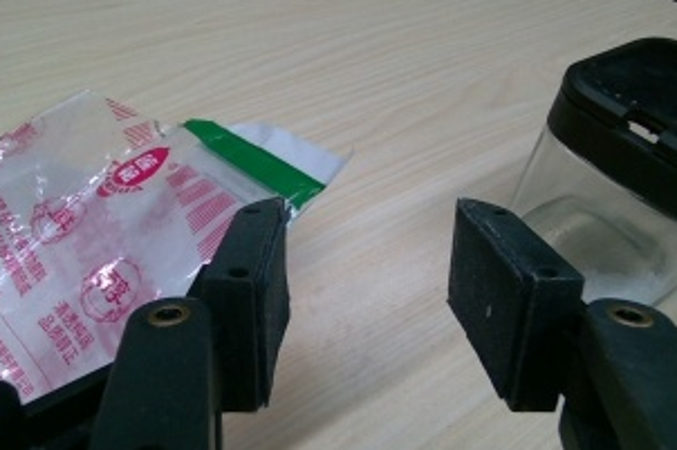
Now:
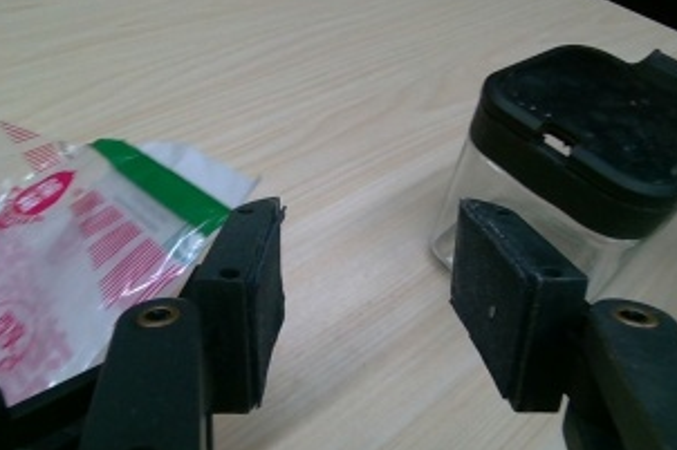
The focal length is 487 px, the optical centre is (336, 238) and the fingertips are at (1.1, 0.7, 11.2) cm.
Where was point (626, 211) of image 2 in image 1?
out of view
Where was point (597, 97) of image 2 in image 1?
out of view
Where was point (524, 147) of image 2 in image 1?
[607, 134]
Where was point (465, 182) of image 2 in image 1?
[538, 173]
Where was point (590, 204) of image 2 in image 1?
out of view
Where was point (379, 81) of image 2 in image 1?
[445, 79]
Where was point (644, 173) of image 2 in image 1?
out of view
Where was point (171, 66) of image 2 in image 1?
[245, 59]
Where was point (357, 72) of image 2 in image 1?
[423, 70]
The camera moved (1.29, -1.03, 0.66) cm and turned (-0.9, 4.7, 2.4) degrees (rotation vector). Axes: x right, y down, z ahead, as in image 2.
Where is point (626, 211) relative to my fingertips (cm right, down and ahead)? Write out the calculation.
Match in image 1: out of view, so can't triangulate
Estimated depth ≈ 14.0 cm
Right of the camera = (x - centre x) × depth / focal length = (626 - 336) × 14.0 / 487 = 8.3 cm
Down from the camera = (y - centre y) × depth / focal length = (211 - 238) × 14.0 / 487 = -0.8 cm
From the fingertips = (right, down, depth) - fingertips = (8.3, -0.8, 14.0) - (1.1, 0.7, 11.2) = (7.2, -1.5, 2.8) cm
Is that point where the fingertips would close? no
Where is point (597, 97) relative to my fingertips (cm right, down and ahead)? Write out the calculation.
Match in image 1: out of view, so can't triangulate
Estimated depth ≈ 16.6 cm
Right of the camera = (x - centre x) × depth / focal length = (597 - 336) × 16.6 / 487 = 8.9 cm
Down from the camera = (y - centre y) × depth / focal length = (97 - 238) × 16.6 / 487 = -4.8 cm
From the fingertips = (right, down, depth) - fingertips = (8.9, -4.8, 16.6) - (1.1, 0.7, 11.2) = (7.8, -5.5, 5.4) cm
Is that point where the fingertips would close? no
